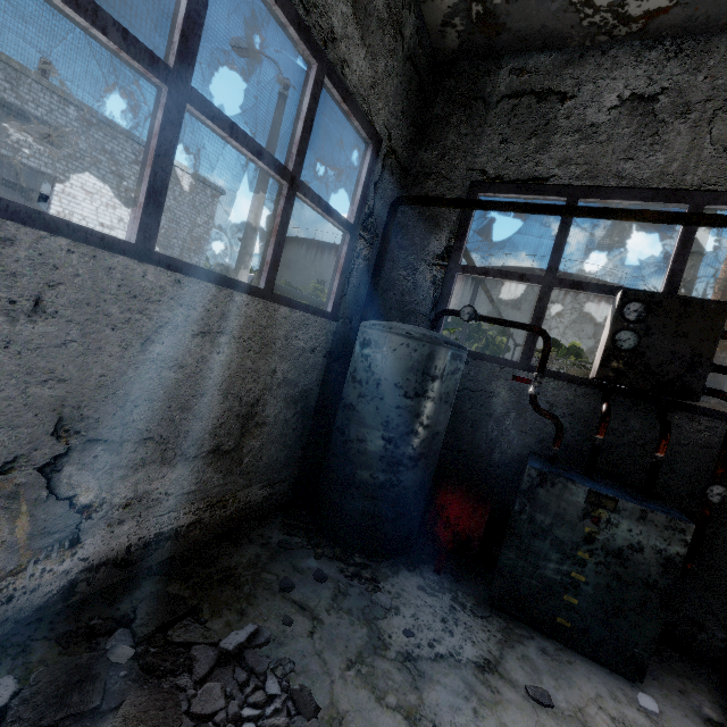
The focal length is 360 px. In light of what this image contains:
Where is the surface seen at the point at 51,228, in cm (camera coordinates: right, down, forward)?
(-181, -78, 211)

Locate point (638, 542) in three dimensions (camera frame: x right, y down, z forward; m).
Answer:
(2.60, 1.69, 3.43)

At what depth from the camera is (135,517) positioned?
3039mm

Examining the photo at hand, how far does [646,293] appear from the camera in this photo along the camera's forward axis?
3.99 m

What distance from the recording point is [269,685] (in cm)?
250

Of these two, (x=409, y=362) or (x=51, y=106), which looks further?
(x=51, y=106)

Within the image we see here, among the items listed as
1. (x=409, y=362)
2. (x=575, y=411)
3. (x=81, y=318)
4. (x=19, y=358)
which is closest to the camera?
(x=19, y=358)

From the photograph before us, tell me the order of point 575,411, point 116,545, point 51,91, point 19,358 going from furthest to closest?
1. point 51,91
2. point 575,411
3. point 116,545
4. point 19,358

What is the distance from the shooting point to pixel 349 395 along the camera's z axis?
177 inches

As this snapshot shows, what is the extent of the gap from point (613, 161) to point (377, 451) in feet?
15.2

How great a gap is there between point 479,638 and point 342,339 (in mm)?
3755

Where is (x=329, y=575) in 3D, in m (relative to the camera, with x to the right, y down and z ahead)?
(-0.35, 2.22, 3.80)

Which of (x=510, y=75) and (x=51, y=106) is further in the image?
(x=51, y=106)

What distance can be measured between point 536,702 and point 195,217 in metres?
32.2

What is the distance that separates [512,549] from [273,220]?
14.0 ft

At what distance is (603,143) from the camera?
460 cm

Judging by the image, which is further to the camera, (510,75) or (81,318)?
(510,75)

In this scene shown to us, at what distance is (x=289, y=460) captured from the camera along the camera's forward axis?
4859 mm

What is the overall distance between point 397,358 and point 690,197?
3.90 metres

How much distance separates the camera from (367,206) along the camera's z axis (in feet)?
16.2

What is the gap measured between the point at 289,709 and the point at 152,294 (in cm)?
298

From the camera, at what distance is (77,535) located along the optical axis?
2654 millimetres

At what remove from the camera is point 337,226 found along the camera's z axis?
182 inches
